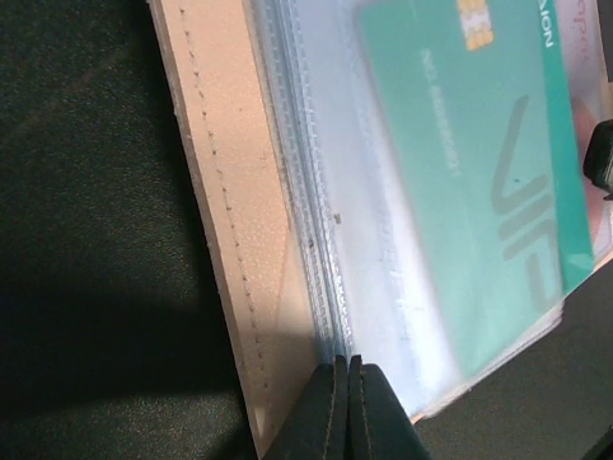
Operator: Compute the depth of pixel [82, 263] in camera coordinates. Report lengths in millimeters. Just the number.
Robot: 75
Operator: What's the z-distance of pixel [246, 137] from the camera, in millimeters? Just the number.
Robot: 81
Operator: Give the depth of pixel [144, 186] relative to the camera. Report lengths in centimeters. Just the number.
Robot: 8.0
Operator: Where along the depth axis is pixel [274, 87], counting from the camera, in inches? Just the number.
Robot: 3.2
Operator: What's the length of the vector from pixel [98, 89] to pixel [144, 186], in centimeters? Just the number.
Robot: 1.6
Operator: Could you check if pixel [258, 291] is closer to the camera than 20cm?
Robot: yep
